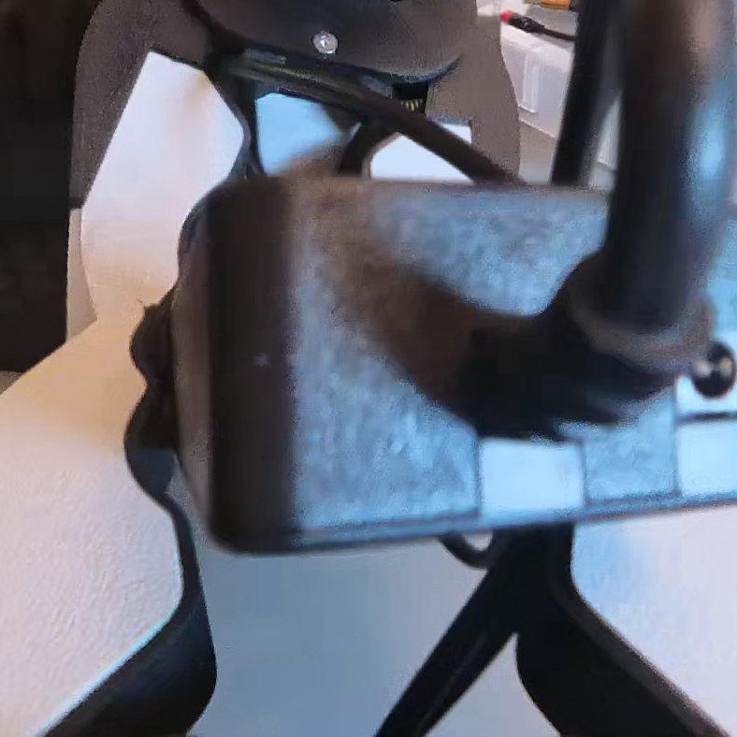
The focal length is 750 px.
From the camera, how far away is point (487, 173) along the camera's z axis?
0.17 metres

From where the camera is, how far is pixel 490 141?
7.25 inches

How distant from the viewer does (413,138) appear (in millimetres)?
175

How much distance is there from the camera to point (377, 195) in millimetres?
65

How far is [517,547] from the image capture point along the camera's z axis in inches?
3.43

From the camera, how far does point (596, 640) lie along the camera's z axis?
70mm

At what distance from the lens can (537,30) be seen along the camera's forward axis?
426mm

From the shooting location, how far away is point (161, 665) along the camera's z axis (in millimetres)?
70
